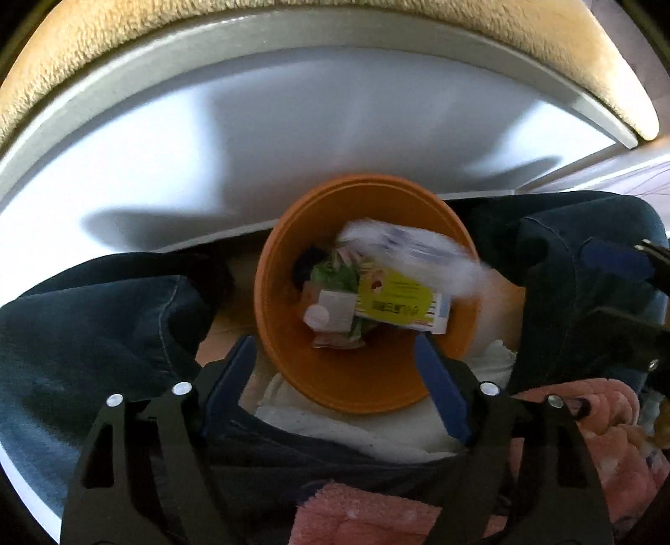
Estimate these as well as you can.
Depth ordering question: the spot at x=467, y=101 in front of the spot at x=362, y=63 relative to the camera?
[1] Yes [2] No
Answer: 2
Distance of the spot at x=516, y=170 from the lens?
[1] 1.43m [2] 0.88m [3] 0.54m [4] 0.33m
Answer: 4
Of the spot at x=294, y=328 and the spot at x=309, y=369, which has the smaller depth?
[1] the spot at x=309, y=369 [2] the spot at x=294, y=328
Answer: 1
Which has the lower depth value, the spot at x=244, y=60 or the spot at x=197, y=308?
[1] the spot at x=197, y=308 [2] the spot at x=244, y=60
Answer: 2
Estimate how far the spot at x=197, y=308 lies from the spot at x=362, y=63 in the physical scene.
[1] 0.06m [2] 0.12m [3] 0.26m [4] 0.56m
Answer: 3
